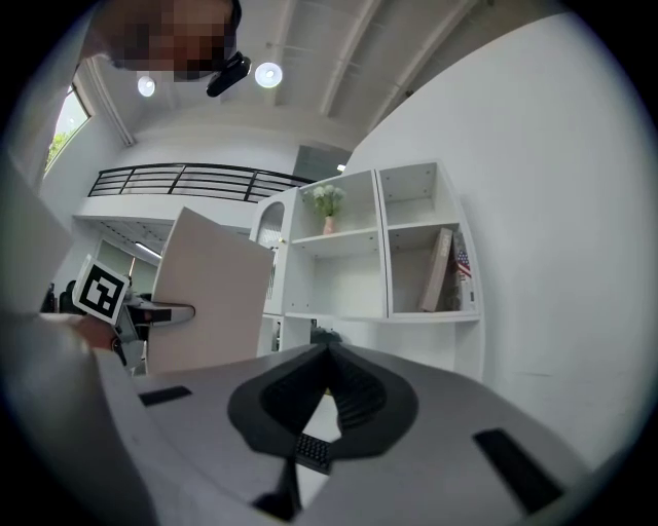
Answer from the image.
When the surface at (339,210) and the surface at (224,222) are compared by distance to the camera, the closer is the surface at (339,210).
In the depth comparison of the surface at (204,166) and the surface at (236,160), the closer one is the surface at (204,166).
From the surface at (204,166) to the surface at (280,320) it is 10.5 ft.
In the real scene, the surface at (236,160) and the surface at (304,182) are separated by 4.6 ft, point to point.
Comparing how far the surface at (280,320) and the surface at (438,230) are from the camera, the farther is the surface at (280,320).
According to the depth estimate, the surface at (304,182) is 8.9 ft from the camera.
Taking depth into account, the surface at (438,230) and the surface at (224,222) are 7.6 ft apart.
